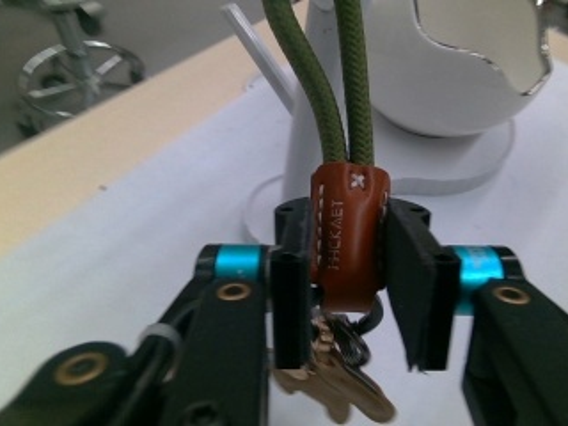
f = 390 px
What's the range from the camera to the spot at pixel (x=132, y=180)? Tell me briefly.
Roughly 24 cm.
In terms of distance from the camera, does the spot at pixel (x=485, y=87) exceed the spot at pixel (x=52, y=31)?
No.
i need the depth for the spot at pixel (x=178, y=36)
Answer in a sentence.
I'd estimate 144 cm.
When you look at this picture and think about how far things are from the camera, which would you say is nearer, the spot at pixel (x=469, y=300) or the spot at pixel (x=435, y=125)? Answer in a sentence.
I'd say the spot at pixel (x=469, y=300).
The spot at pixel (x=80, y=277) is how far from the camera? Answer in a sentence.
It's about 20 cm away.
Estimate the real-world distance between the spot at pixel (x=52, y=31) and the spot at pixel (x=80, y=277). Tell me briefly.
152 cm
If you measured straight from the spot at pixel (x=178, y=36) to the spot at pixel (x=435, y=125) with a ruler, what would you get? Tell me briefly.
Approximately 143 cm.
